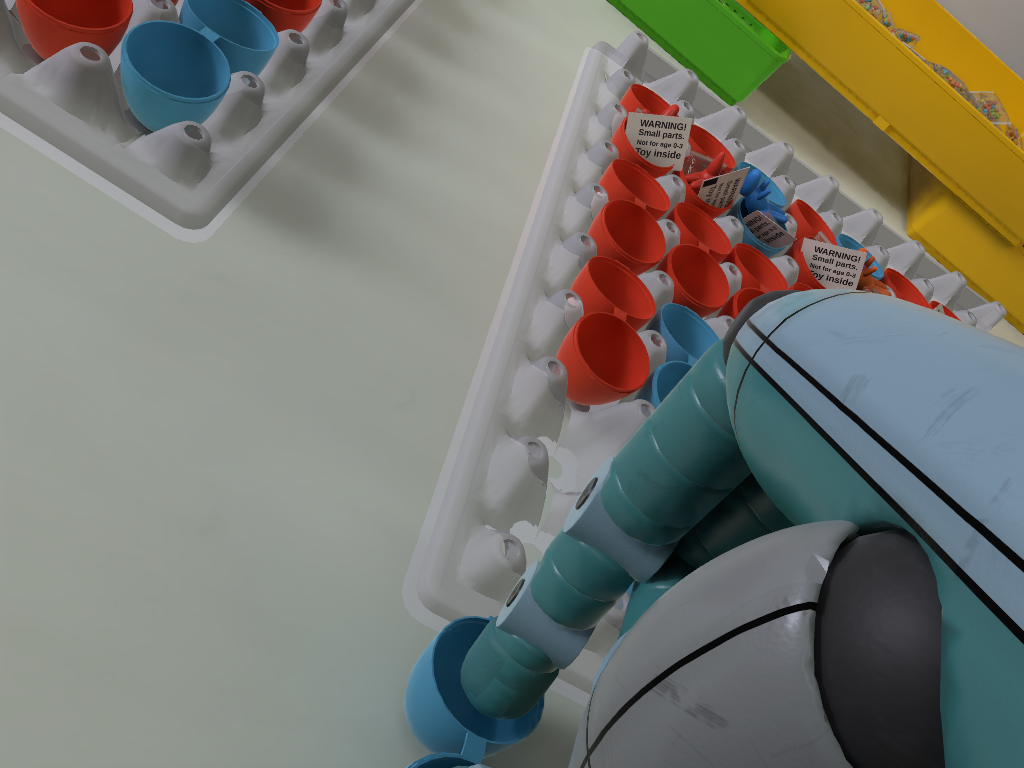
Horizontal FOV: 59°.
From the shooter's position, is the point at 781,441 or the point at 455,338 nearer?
the point at 781,441

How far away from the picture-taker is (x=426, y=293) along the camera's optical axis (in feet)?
1.003

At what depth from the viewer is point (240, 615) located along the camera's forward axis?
0.689ft

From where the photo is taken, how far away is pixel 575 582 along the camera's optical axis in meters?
0.183

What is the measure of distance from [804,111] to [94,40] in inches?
18.88

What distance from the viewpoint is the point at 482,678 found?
19.6 centimetres

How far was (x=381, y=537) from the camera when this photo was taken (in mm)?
243

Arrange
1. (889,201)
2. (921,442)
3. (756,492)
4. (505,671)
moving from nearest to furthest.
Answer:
(921,442) → (756,492) → (505,671) → (889,201)

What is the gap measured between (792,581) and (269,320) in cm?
20.4

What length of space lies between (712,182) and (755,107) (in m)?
0.202

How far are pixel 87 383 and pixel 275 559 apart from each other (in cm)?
6.3

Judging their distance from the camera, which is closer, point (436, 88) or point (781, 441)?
point (781, 441)

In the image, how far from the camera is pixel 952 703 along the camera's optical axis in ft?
0.239

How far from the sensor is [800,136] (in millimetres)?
577

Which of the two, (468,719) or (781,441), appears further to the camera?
(468,719)

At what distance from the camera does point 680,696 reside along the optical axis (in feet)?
0.299

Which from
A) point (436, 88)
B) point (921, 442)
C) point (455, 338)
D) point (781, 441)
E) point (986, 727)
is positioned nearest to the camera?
point (986, 727)

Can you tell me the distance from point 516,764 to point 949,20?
0.603 metres

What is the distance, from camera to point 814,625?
0.276 feet

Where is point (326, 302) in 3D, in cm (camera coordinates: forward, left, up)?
(27.9, 5.7, 2.5)

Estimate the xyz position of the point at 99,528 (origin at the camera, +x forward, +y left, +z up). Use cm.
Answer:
(20.4, 9.3, -3.3)

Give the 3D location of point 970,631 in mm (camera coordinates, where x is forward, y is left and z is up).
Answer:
(73, -37, -20)

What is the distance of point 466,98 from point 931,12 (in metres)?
0.409
